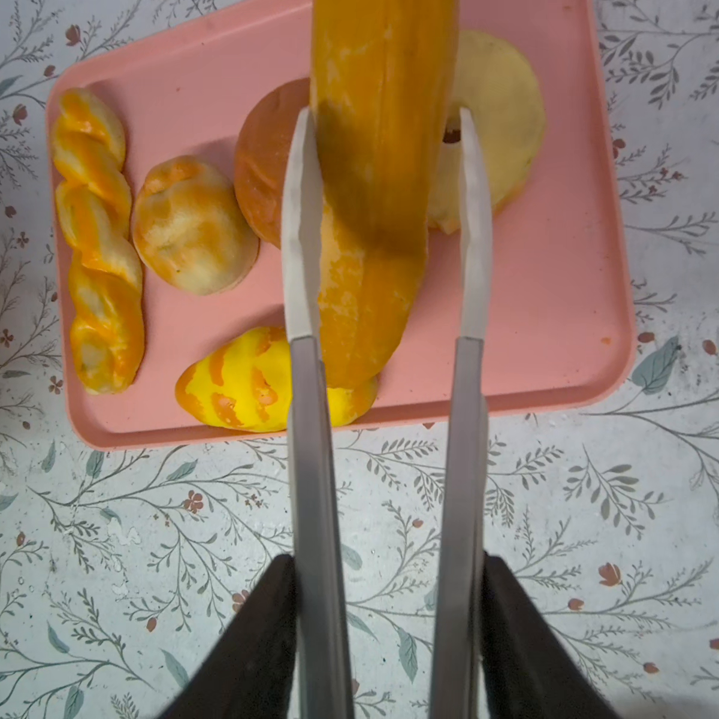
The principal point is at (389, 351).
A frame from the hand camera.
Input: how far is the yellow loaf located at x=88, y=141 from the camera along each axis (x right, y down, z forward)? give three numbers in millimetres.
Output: (-209, -135, 277)
